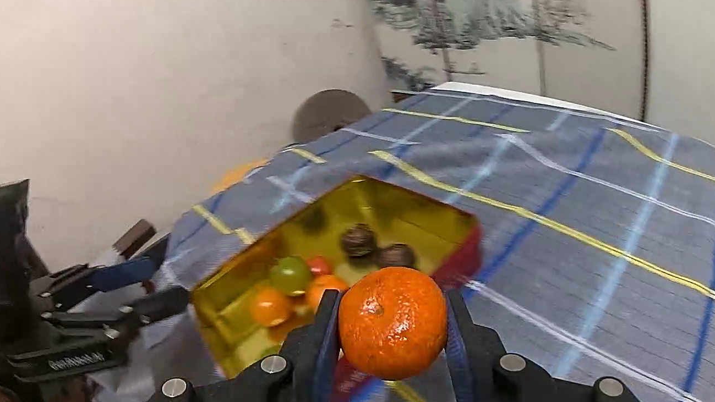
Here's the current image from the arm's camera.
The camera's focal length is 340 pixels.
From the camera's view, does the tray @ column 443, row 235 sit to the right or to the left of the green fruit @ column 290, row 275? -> Right.
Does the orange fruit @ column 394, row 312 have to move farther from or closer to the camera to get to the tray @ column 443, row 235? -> Farther.
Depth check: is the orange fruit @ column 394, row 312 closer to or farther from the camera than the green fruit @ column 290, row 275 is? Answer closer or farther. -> Closer.
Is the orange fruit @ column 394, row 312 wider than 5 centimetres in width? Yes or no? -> No.
